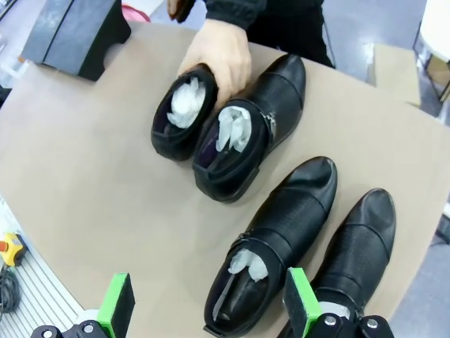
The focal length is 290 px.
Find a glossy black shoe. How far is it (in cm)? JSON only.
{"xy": [286, 225], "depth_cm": 32.8}
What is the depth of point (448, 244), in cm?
95.8
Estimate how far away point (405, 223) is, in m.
0.331
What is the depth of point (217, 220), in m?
0.432
